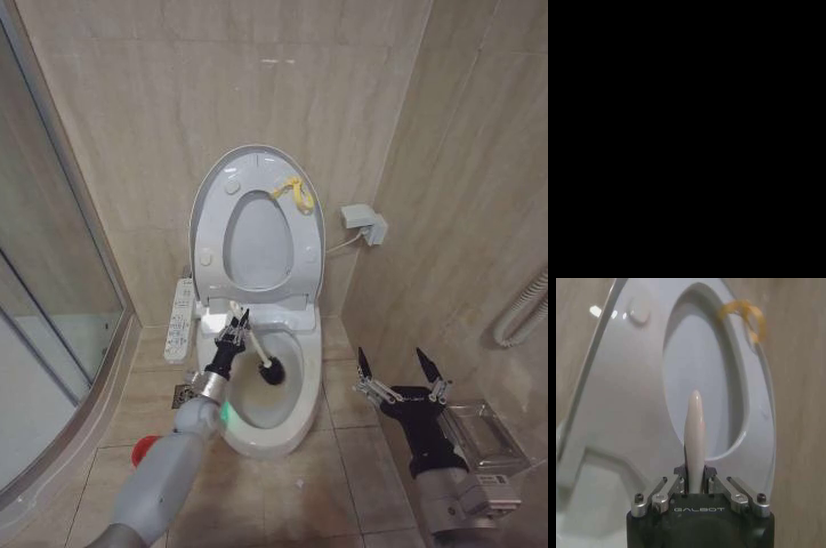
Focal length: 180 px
Operator: Give me the depth of the handle seen at (x=694, y=430). In cm, please. A rough figure will do.
Robot: 19 centimetres
Operator: Nearer to camera: the point at (x=812, y=385), or the lid seen at (x=630, y=401)?
Robot: the lid seen at (x=630, y=401)
Operator: Pick the nearer of the point at (x=687, y=350) and the point at (x=625, y=429).
Robot: the point at (x=625, y=429)
